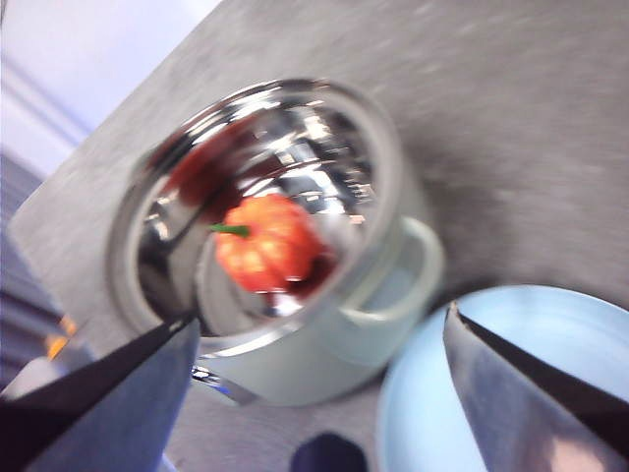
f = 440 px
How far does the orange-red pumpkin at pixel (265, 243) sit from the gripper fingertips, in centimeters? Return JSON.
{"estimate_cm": 21}

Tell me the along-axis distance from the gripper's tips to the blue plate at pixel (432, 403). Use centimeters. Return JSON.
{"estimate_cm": 14}

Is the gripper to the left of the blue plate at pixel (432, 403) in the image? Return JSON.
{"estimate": true}

